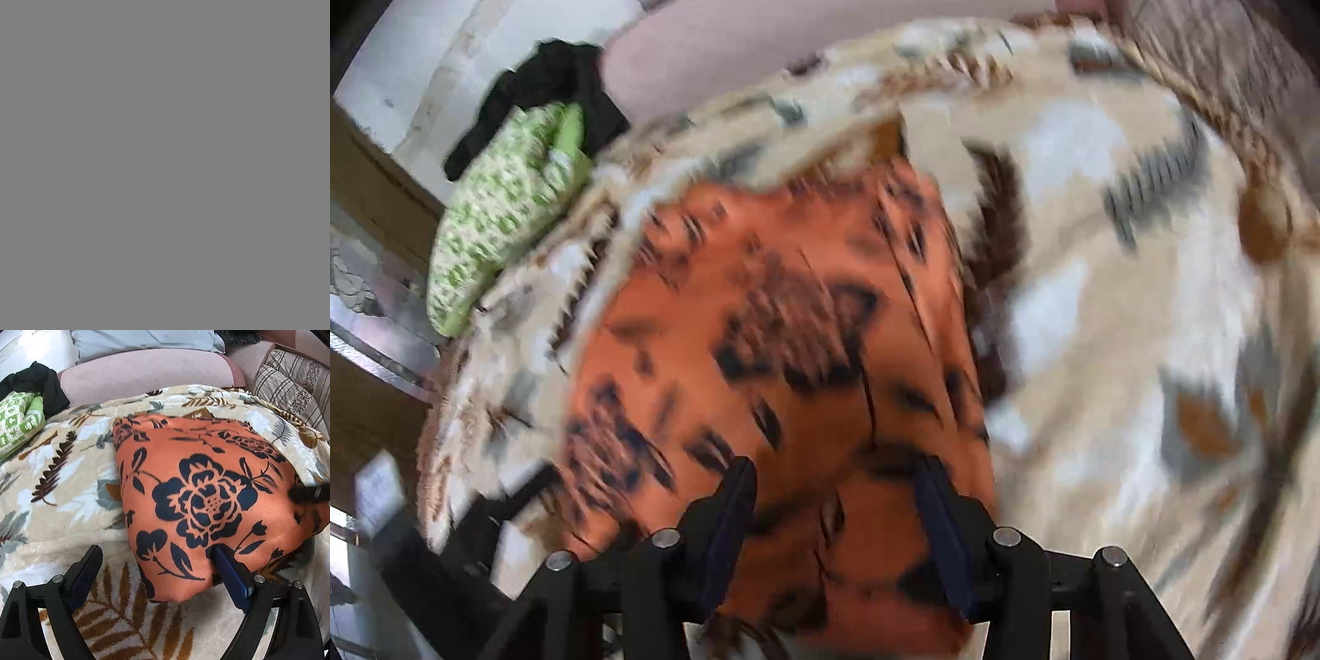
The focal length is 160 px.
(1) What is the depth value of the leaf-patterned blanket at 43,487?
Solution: 8.3 inches.
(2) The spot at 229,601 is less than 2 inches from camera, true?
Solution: No.
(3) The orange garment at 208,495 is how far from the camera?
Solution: 4.2 inches.
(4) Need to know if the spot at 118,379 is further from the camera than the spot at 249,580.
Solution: Yes.
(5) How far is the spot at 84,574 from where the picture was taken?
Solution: 2.9 inches.
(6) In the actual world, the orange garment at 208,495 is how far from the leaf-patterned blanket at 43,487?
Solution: 10.3 inches.
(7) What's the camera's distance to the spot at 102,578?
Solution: 4.9 inches.
